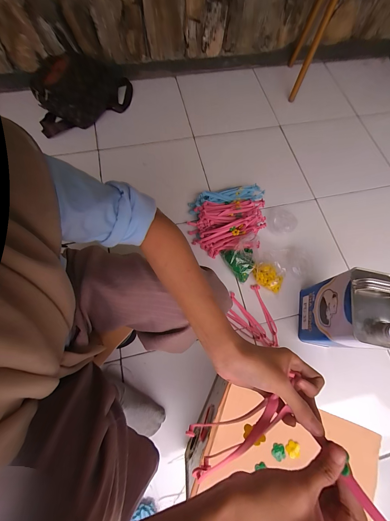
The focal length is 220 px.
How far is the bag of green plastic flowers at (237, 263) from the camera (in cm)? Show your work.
Edge pixels: (242, 249), (242, 283)
Physical size: about 11.0 cm
Size in pixels = 283 - 249 = 34 px
Distance from the camera = focal length * physical size / size in pixels = 220 * 11.0 / 34 = 71.2 cm
